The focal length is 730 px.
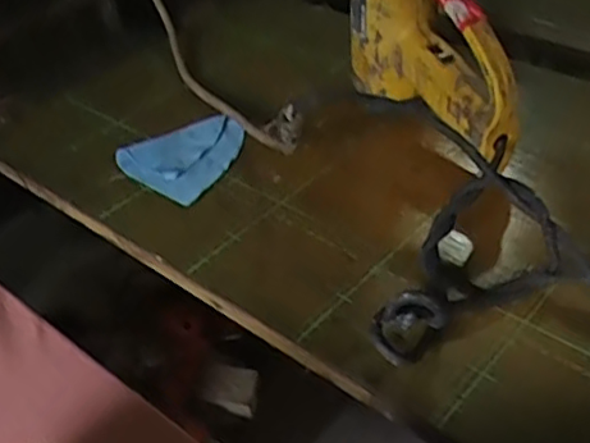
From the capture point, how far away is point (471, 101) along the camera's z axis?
0.538m

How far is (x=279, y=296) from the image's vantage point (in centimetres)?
47.6

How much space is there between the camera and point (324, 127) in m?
0.656

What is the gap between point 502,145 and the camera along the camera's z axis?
21.32 inches

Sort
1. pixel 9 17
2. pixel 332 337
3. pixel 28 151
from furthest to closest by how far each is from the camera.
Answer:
pixel 9 17, pixel 28 151, pixel 332 337

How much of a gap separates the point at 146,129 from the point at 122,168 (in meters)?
0.065

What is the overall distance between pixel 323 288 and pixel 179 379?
2.535 ft

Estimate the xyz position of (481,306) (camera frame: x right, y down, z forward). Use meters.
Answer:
(0.117, 0.053, 0.455)

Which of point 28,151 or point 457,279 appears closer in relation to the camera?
point 457,279

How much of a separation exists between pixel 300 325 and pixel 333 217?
0.111m

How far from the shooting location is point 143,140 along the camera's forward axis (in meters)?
0.627

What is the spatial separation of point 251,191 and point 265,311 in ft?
0.433

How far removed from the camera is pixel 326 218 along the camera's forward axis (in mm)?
540

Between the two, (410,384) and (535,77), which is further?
(535,77)

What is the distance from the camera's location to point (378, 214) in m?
0.539

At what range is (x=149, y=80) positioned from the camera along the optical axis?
72.4 cm

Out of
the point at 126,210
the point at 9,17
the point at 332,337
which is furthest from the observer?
the point at 9,17

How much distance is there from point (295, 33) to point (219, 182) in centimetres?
30.3

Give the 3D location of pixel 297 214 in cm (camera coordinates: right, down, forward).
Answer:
(0.2, -0.5, 54.6)

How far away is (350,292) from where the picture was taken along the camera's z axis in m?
0.478

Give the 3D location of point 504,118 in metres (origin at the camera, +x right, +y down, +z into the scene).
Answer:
(0.150, -0.074, 0.521)

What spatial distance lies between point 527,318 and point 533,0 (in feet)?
1.754

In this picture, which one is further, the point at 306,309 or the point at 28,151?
the point at 28,151
